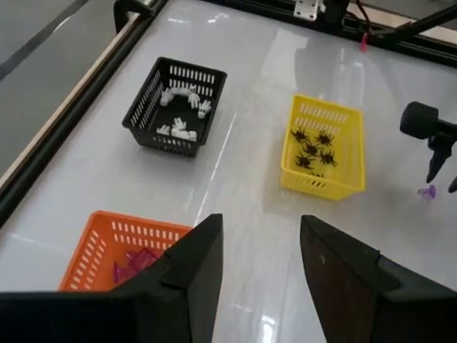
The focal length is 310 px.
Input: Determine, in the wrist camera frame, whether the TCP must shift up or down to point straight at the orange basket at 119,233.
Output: down
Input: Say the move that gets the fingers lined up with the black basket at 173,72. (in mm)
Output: 111 mm to the left and 41 mm up
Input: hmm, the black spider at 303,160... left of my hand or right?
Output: right
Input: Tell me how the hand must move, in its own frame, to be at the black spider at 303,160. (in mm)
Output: 93 mm to the right, 86 mm down and 358 mm forward
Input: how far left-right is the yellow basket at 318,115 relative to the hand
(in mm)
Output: 122 mm to the right
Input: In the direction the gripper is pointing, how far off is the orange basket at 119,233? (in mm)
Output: 210 mm
